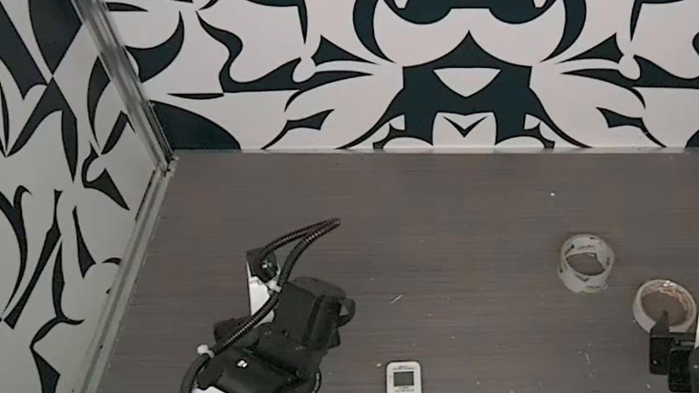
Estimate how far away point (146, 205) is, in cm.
121.6
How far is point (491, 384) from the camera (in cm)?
93.8
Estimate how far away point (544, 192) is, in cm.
117.3
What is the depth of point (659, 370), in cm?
74.6
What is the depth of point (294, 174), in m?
1.226
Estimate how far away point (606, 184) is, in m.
1.225
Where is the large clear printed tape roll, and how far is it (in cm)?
(576, 282), 100.8 cm
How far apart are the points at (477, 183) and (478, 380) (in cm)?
42.0
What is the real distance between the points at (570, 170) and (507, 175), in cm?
12.4
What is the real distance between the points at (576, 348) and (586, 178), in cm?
39.7
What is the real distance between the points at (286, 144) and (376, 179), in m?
0.191
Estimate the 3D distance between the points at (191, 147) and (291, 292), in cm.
74.5
